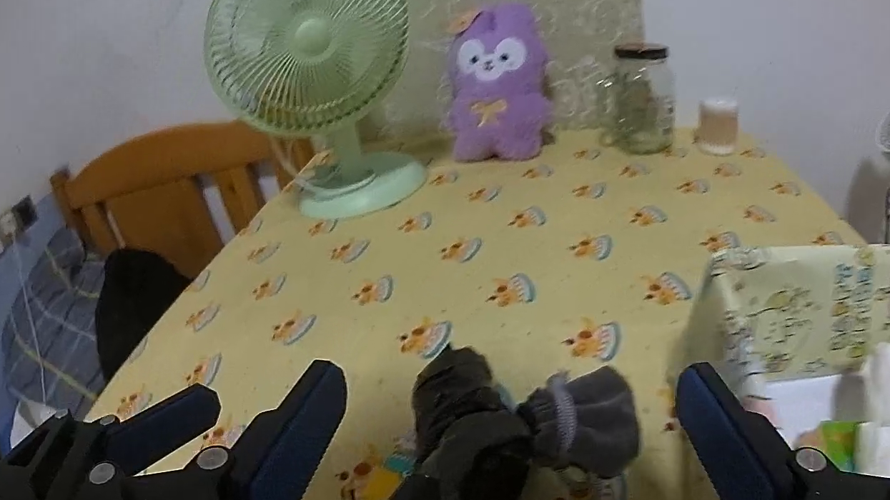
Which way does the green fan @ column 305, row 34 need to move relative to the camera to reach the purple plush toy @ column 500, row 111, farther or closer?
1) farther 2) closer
1) farther

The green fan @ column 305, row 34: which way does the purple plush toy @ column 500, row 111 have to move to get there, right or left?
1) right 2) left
2) left

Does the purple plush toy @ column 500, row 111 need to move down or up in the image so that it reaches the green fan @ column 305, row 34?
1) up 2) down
1) up

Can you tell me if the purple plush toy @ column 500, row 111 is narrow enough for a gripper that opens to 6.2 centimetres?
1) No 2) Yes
1) No

